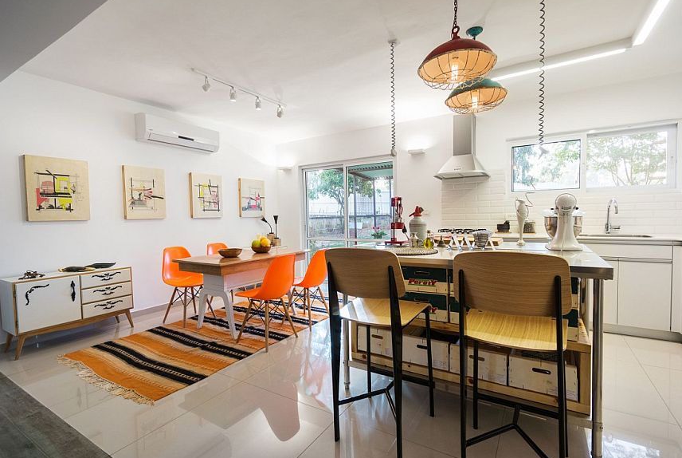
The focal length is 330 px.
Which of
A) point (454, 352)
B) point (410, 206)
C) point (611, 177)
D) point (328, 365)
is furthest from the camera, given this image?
point (410, 206)

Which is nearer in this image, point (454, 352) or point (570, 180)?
point (454, 352)

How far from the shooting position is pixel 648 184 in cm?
356

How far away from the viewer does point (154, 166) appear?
168 inches

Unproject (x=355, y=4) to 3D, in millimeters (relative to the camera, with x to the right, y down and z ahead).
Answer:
(103, -1543, 2258)

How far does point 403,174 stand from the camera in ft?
16.5

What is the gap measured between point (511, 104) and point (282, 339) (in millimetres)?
3996

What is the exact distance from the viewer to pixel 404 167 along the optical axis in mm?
5004

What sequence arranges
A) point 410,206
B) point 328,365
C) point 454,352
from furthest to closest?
point 410,206 → point 328,365 → point 454,352

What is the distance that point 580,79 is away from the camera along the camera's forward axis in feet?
11.4

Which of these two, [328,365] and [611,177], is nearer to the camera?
[328,365]

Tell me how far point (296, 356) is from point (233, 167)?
139 inches

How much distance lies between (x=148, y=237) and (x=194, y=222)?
0.67m

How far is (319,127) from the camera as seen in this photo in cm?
529

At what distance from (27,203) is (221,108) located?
7.62ft

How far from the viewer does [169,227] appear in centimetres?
445

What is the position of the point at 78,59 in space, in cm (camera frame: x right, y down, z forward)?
(-235, -152, 298)

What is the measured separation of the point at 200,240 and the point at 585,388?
4.66 metres

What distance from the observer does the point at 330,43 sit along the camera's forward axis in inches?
108

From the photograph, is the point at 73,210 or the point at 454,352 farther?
the point at 73,210

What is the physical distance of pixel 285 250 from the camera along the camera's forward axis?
13.7ft

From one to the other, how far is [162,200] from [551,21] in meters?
4.52

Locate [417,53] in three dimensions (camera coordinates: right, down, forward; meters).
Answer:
(0.68, -1.56, 2.92)
